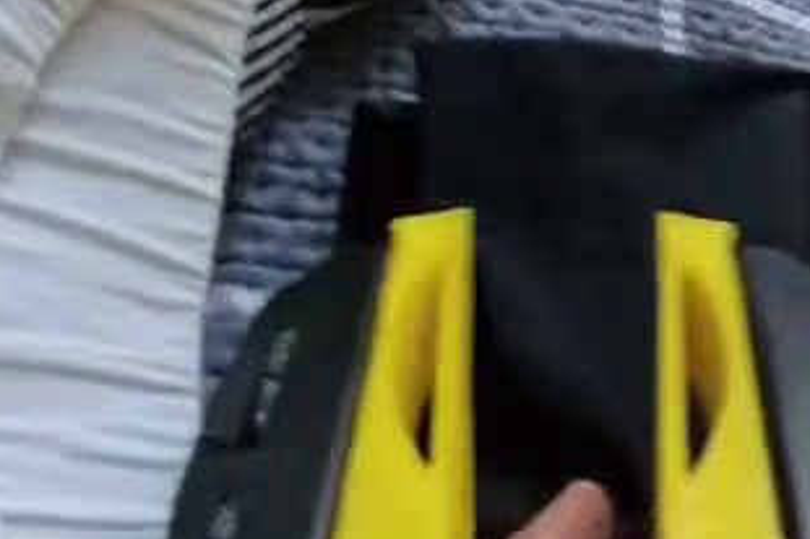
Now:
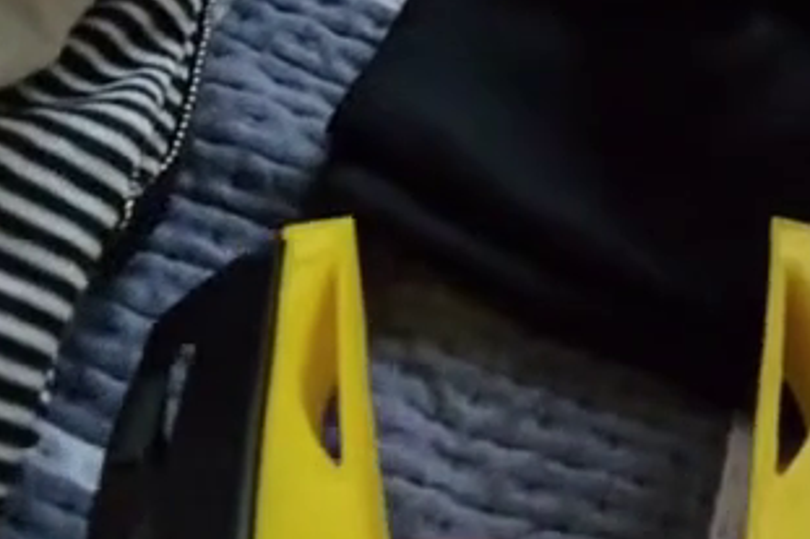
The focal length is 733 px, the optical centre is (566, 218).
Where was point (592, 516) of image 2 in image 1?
out of view
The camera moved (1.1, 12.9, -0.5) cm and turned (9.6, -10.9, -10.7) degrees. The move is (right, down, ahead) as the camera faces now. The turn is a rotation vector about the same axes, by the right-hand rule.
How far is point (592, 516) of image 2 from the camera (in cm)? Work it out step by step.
Match in image 1: out of view, so can't triangulate
Depth: about 17.9 cm
